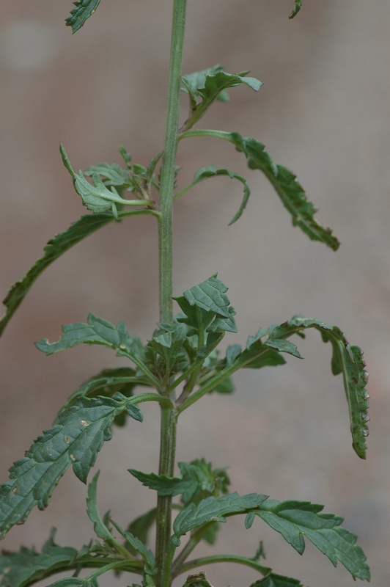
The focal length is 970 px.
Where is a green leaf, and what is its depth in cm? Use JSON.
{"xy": [343, 365], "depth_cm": 26.6}
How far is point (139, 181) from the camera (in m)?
0.27
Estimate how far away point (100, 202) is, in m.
0.25
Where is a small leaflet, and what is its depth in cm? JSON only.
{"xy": [316, 532], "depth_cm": 25.3}
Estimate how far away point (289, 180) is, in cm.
29.5
